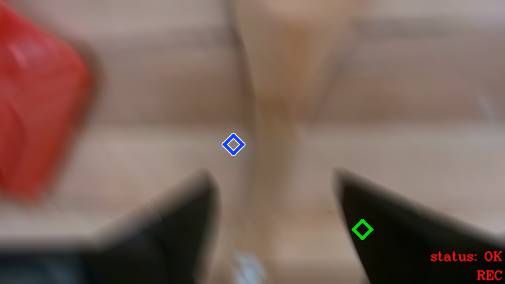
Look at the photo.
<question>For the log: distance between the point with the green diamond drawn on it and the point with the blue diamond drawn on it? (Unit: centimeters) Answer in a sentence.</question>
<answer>They're about 7.1 centimeters apart.</answer>
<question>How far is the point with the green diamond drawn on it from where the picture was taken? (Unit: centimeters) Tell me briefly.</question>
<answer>Roughly 8.6 centimeters.</answer>
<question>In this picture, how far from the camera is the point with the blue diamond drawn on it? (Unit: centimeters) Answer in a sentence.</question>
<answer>The point with the blue diamond drawn on it sits about 13.0 centimeters away.</answer>
